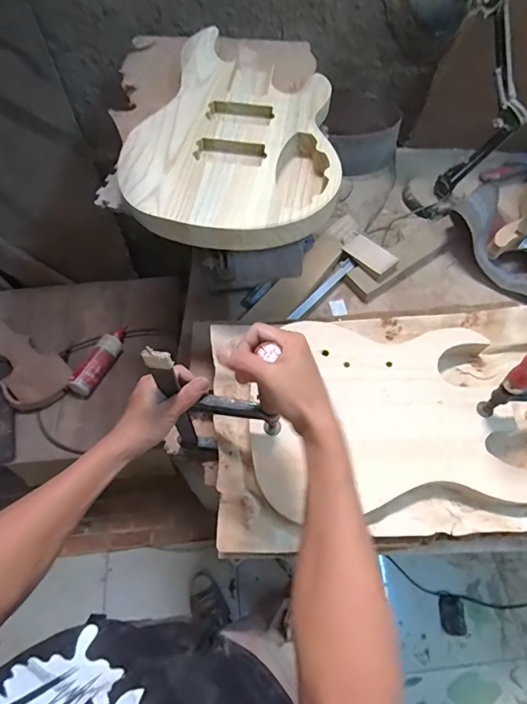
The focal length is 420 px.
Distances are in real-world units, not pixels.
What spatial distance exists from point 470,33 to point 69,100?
0.920 meters

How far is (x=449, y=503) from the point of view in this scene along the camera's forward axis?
0.584 m

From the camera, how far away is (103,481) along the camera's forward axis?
481 millimetres

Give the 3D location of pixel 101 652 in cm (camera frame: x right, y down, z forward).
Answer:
(-14.5, 26.9, 37.7)

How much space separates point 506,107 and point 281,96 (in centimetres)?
41.0

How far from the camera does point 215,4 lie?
0.900m

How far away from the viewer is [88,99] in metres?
1.044

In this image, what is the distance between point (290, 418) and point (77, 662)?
0.276 m

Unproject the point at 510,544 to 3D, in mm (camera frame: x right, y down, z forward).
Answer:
(360, 280, 613)

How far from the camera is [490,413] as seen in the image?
60.3 cm

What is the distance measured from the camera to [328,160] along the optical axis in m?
0.636

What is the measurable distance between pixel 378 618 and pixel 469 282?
76.6 cm

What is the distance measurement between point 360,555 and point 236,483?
258mm

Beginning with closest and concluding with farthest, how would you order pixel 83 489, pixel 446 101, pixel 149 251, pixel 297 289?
pixel 83 489
pixel 297 289
pixel 446 101
pixel 149 251

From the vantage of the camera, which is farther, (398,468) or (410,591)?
(410,591)

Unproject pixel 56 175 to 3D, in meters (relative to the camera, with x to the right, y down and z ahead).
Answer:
(-0.567, -0.484, 1.155)

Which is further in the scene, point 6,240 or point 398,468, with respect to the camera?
point 6,240

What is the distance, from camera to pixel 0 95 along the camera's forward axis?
101.7cm

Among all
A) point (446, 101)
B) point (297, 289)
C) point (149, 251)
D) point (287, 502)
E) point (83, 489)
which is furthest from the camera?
point (149, 251)

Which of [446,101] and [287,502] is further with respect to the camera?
[446,101]

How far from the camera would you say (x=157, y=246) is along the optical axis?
4.673 ft

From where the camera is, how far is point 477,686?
3.778ft

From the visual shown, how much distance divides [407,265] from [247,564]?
0.973 metres
